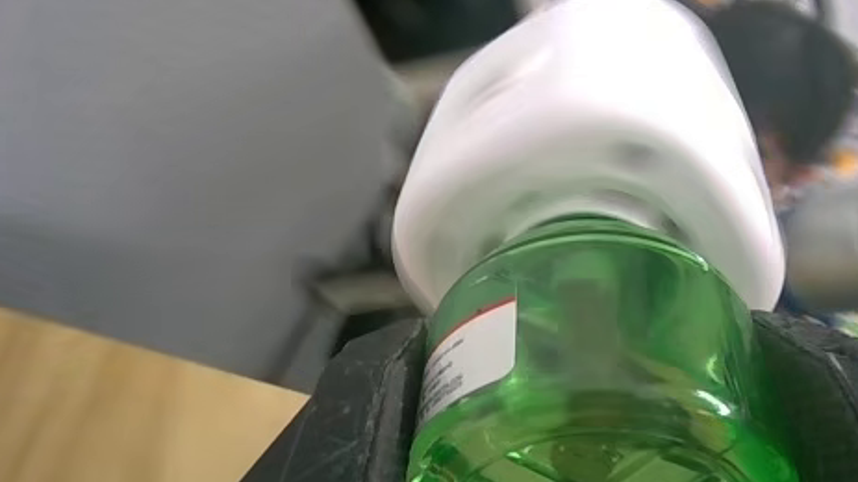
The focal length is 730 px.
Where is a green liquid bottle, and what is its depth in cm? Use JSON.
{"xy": [582, 388], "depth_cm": 7.0}
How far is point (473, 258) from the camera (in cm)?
10.9
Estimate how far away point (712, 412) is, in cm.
7.0
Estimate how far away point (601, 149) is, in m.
0.097
